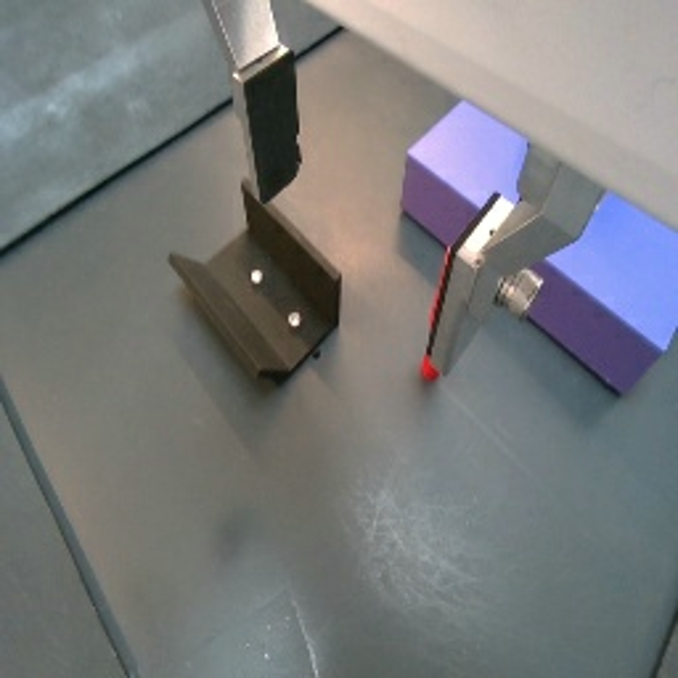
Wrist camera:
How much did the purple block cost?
Can't tell from the photo.
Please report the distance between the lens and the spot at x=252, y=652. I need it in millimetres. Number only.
251
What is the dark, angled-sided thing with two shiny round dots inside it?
It looks like a dark channel-shaped bracket or holder, with what appear to be two screw heads in its base.
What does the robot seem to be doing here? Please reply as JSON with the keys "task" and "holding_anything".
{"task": "unclear, possibly handling objects on a gray work surface", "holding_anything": false}
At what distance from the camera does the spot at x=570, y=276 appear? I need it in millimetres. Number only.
309
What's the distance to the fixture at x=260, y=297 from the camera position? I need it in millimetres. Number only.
359
